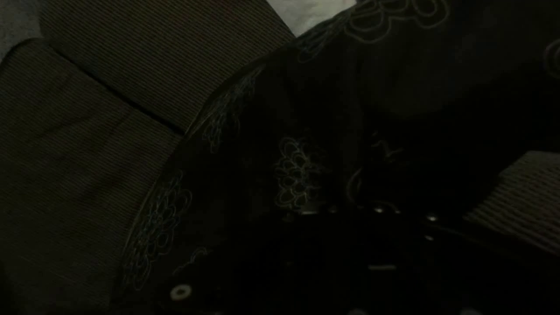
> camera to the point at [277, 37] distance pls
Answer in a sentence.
Along the camera's viewing axis, the point at [277, 37] is 49.0 cm out.
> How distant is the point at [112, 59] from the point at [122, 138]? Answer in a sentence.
The direct distance between the point at [122, 138] and the point at [112, 59] works out to 12.3 cm.
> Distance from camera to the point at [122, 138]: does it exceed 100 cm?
no
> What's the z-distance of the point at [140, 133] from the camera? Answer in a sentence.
Relative to the camera, the point at [140, 133] sits at a depth of 51.9 cm.
